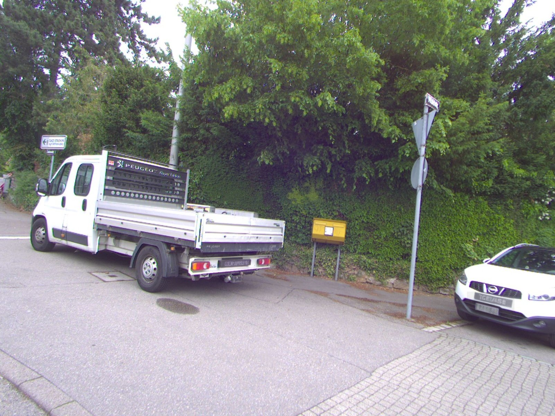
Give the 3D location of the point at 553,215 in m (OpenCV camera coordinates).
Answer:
(7.93, 0.21, 9.42)

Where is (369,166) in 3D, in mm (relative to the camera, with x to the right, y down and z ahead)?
(2168, -935, 7985)

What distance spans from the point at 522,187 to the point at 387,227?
3.73 meters

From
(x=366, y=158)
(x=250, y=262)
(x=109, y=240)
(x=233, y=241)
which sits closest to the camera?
(x=233, y=241)

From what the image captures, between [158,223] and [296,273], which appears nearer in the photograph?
[158,223]

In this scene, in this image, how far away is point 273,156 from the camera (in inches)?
319

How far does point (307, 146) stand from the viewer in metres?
8.40

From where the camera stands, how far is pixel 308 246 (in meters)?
9.11

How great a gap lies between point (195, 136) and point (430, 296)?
7591mm

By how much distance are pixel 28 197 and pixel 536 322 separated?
18.5m

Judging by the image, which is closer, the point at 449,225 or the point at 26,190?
the point at 449,225

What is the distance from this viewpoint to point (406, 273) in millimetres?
8718

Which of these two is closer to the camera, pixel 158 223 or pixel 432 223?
pixel 158 223

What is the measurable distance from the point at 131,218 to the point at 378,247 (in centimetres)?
590

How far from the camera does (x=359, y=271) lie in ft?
29.2

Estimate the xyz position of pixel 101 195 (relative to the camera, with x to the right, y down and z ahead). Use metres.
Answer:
(-3.26, -0.22, 6.55)

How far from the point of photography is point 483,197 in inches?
346

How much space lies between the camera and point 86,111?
41.8ft

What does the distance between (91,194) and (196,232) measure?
10.1 ft

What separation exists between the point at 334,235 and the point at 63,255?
245 inches

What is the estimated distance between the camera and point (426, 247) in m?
8.67

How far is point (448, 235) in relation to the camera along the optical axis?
8691 millimetres

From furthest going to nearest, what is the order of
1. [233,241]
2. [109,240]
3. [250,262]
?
[109,240]
[250,262]
[233,241]
